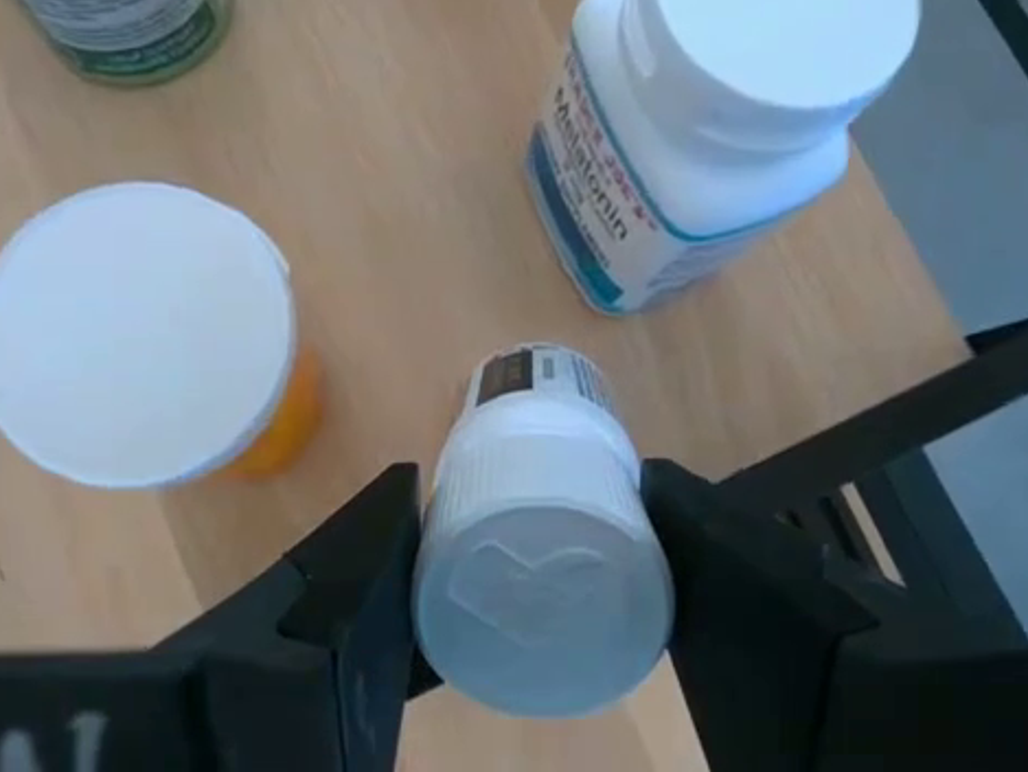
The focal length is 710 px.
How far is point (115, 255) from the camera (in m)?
0.100
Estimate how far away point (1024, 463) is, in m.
1.024
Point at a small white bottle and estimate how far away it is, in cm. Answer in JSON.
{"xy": [722, 73], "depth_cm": 8.9}
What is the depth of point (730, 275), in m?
0.171
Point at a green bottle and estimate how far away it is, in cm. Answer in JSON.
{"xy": [134, 33], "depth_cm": 15.7}
